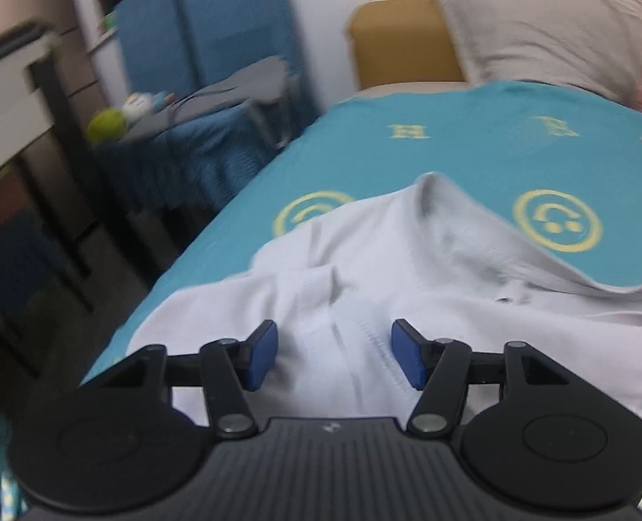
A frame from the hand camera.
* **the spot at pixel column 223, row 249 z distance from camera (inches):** 10
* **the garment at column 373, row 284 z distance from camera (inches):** 7
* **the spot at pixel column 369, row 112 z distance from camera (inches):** 16
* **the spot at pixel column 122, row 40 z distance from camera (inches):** 34
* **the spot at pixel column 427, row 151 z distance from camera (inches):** 12
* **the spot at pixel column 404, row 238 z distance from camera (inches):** 7
